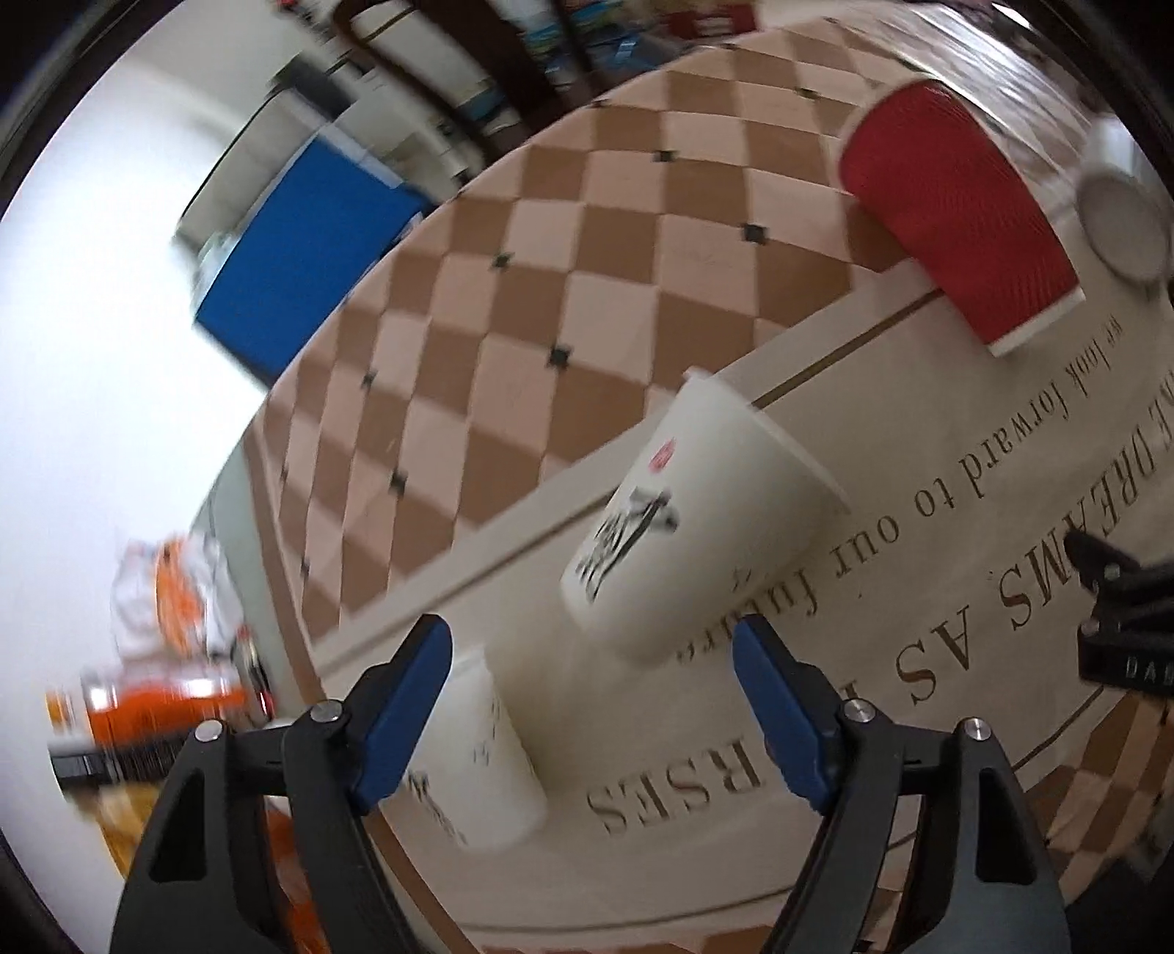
> distance camera the white paper cup at <723, 498>
Round it. Tell me briefly.
The white paper cup at <723, 498> has a depth from the camera of 12 centimeters.
> The white paper cup at <723, 498> less wide than 3.6 centimeters? Yes or no?
No
